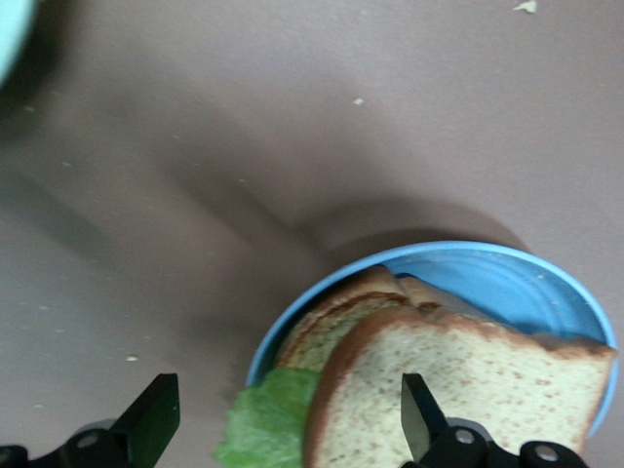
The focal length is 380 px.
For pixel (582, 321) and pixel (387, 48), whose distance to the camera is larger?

pixel (582, 321)

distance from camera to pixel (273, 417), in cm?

18.1

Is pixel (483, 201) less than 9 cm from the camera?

no

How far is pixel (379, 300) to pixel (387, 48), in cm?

11.1

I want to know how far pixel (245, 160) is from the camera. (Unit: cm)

17.7

